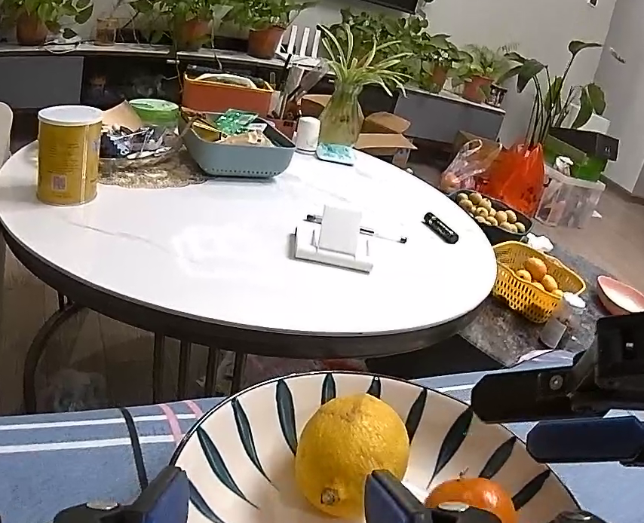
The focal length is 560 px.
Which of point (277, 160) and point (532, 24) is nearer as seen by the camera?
point (277, 160)

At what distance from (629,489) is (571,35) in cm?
350.0

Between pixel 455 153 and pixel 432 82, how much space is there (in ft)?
1.309

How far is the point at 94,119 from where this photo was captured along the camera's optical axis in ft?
2.176

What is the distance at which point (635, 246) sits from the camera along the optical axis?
3.072 meters

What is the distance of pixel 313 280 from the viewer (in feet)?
2.128

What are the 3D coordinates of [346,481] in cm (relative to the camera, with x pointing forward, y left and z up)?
(19.9, -1.0, -8.1)

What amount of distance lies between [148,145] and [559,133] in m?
2.454

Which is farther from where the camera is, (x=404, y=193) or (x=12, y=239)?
(x=404, y=193)

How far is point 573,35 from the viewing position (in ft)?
10.172

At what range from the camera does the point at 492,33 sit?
2839 millimetres

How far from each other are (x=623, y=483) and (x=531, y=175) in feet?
7.826

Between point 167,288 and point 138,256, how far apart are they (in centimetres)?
7.2

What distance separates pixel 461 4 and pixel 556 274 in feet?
7.242

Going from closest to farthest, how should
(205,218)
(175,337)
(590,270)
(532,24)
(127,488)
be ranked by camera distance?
(127,488) → (175,337) → (205,218) → (590,270) → (532,24)

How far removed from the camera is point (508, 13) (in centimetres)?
282.2

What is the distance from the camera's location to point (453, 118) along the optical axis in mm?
2769

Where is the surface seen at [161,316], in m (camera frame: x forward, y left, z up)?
(0.538, 0.157, -0.052)

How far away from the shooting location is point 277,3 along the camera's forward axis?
221.1 centimetres

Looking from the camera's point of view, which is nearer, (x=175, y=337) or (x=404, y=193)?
(x=175, y=337)

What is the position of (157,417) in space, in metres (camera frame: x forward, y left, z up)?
(0.248, 0.076, -0.071)

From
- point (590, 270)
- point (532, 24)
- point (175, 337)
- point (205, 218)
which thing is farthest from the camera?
point (532, 24)

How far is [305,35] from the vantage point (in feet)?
7.927
